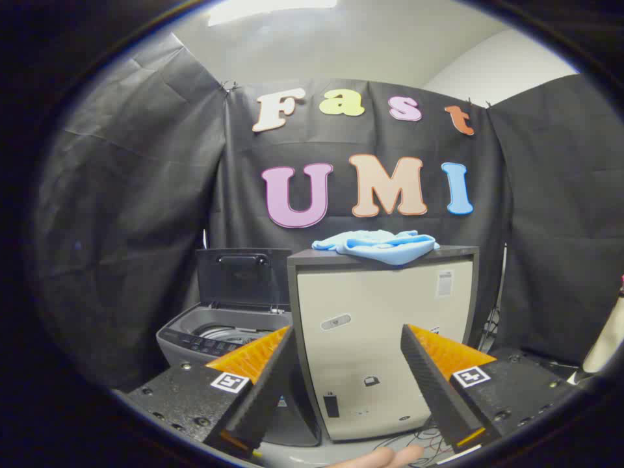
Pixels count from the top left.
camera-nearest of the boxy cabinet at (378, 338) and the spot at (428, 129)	boxy cabinet at (378, 338)
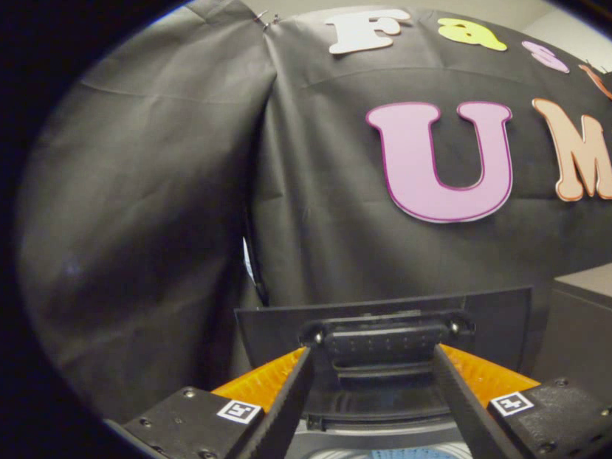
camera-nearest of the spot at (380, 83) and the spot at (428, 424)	spot at (428, 424)
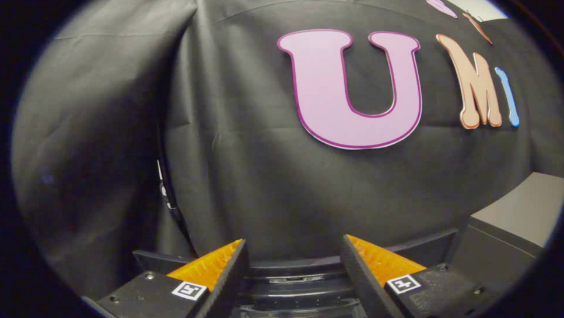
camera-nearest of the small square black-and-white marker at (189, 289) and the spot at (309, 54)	small square black-and-white marker at (189, 289)
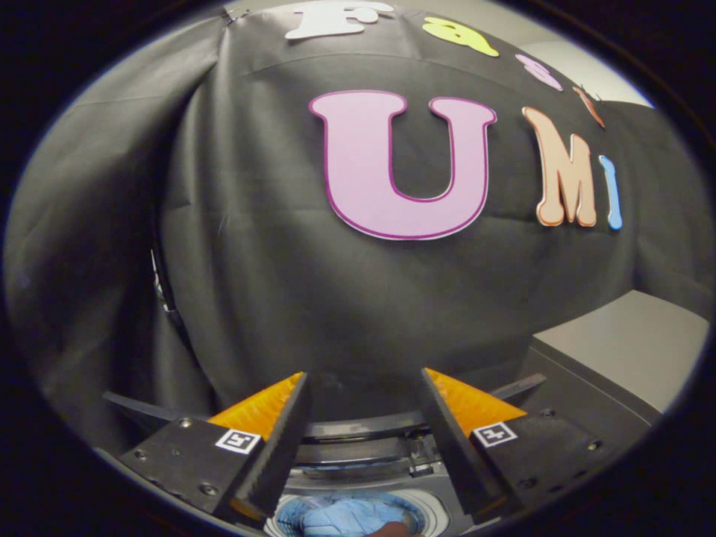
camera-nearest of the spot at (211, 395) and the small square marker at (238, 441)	small square marker at (238, 441)
